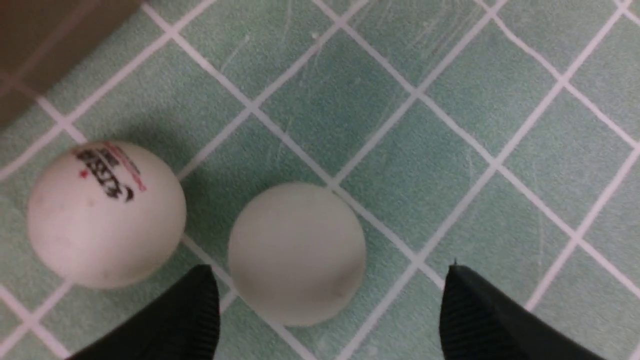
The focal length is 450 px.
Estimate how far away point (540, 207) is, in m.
0.169
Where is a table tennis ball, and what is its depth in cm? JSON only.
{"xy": [107, 205], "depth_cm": 11.2}
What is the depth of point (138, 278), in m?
0.123
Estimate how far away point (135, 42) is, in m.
0.160
